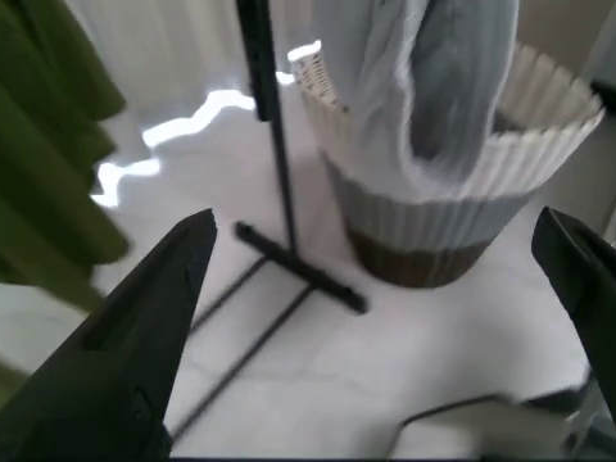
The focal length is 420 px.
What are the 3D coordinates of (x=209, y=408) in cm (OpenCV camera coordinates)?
(-19.0, 35.0, 82.7)

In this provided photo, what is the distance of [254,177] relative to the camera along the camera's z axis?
1220 millimetres

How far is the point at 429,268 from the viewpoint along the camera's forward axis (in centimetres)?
87.5

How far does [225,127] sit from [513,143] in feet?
3.237

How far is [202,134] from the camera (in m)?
1.360

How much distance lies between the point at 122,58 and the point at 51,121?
712mm

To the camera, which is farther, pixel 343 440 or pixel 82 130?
pixel 343 440

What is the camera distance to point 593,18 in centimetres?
106.4

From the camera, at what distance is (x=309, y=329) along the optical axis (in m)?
0.916

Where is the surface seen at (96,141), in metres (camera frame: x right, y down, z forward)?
(-0.286, -0.122, 0.586)

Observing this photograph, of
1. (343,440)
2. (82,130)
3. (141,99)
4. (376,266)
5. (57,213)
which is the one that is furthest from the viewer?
(141,99)

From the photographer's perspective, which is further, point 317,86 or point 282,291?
point 282,291

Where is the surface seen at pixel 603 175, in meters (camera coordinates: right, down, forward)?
(0.874, -0.165, 1.146)

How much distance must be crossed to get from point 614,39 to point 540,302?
0.768 meters

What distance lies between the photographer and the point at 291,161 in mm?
1260

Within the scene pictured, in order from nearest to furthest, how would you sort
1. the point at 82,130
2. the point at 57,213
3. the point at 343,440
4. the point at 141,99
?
1. the point at 57,213
2. the point at 82,130
3. the point at 343,440
4. the point at 141,99

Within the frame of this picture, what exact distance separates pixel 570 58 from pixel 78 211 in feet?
4.315

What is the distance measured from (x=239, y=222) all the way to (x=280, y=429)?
0.511 meters

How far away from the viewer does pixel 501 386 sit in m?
0.805

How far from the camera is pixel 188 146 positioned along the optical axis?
132.2cm

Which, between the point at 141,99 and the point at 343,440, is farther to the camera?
the point at 141,99

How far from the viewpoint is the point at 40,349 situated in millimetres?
933

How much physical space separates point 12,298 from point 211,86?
0.834 meters
